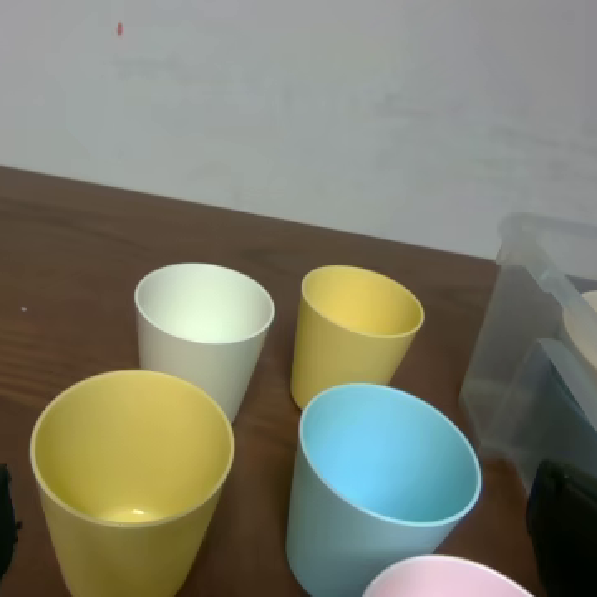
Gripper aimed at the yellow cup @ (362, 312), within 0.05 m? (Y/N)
N

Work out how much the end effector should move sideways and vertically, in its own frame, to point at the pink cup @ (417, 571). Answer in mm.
59 mm to the right; 107 mm down

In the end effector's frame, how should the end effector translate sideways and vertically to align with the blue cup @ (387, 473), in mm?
64 mm to the right; 126 mm down

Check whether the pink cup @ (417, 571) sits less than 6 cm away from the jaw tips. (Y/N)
N

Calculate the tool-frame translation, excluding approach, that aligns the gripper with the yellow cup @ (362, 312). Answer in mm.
68 mm to the right; 93 mm down

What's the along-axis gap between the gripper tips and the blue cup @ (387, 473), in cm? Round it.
13 cm

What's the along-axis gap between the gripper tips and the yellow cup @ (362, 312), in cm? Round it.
25 cm

